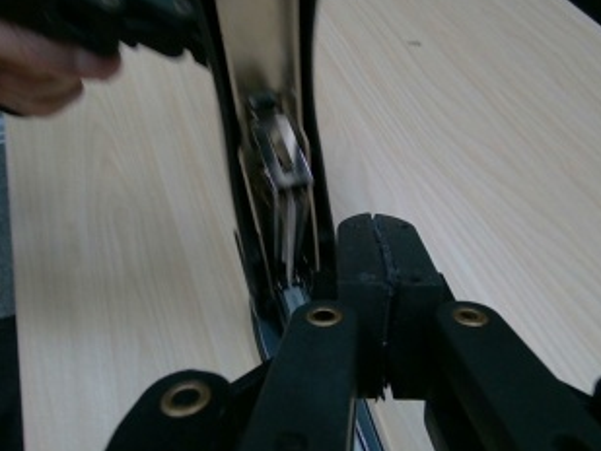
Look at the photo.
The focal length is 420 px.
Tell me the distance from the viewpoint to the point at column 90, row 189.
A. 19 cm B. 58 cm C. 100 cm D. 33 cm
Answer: D.
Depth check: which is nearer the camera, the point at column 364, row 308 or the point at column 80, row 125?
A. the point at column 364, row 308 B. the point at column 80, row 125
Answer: A.
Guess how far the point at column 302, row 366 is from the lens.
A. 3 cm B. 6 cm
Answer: B.
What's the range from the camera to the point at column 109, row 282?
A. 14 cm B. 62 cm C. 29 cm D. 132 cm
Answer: C.
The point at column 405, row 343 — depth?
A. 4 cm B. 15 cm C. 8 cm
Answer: C.
